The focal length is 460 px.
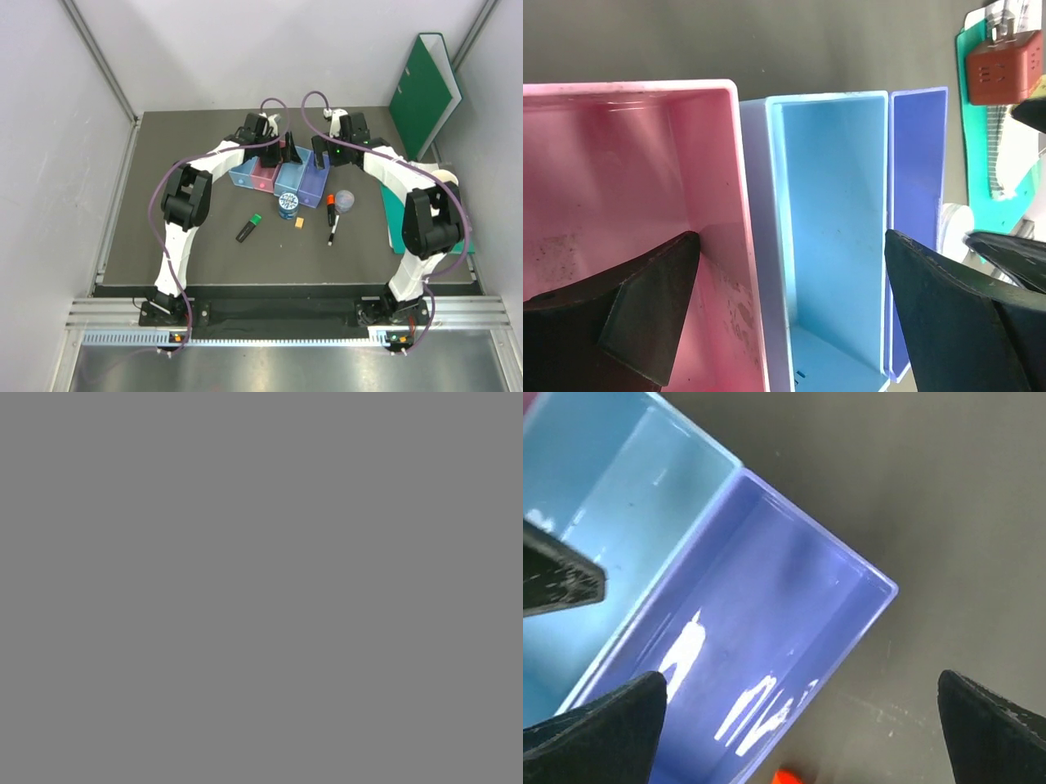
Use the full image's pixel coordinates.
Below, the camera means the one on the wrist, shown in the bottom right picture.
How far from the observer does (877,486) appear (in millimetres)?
240

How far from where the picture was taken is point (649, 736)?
13.5cm

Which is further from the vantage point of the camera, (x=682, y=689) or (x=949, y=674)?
(x=682, y=689)

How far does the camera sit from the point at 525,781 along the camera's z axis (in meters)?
0.077

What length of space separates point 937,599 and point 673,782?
0.180 metres

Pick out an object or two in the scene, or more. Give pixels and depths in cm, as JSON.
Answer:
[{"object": "dark grey desk", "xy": [999, 510], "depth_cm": 23.2}]

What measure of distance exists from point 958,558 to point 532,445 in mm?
202

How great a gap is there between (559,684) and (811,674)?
150 mm

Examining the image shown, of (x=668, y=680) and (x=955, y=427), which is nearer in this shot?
(x=955, y=427)

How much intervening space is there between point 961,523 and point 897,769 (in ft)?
0.453

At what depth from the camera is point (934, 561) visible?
237 mm

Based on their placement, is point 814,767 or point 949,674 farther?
point 814,767

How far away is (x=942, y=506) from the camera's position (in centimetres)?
23.6

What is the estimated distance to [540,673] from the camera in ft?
0.878

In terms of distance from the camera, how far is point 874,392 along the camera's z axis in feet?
0.781

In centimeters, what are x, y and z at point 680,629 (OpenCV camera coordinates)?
(-5.7, 2.3, 25.4)

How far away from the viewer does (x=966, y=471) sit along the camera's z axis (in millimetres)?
233

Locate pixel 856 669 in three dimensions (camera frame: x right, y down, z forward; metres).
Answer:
(0.039, 0.044, 0.245)
